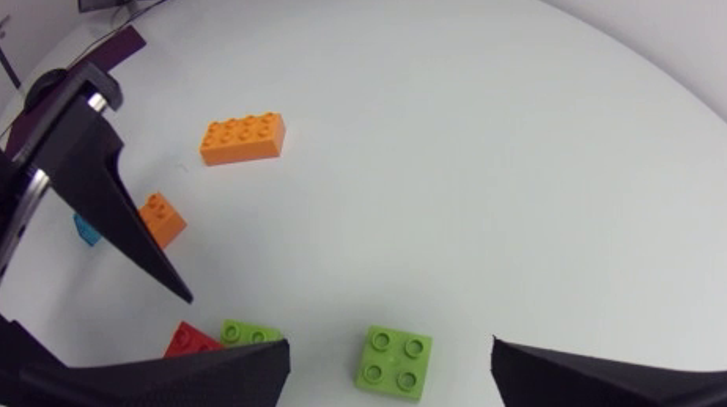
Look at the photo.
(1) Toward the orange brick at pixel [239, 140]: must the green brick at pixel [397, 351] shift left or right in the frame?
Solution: Left.
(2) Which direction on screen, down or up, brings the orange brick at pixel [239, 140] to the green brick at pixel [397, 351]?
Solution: Down.
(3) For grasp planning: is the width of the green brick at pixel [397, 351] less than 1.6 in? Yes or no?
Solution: Yes.
